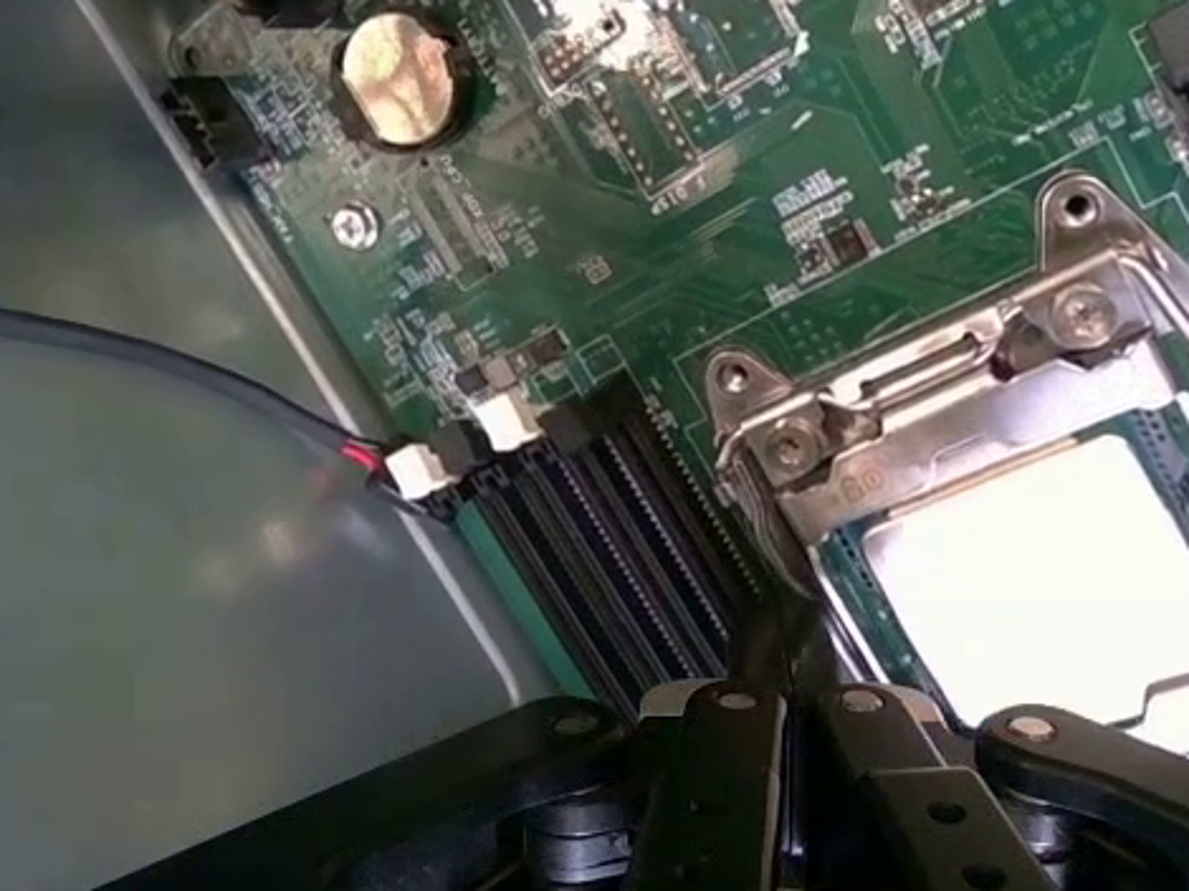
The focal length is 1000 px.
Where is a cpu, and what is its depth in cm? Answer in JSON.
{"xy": [1041, 570], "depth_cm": 14.5}
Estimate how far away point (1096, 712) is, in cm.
15.0
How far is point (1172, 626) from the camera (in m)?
0.14
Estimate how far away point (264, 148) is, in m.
0.17
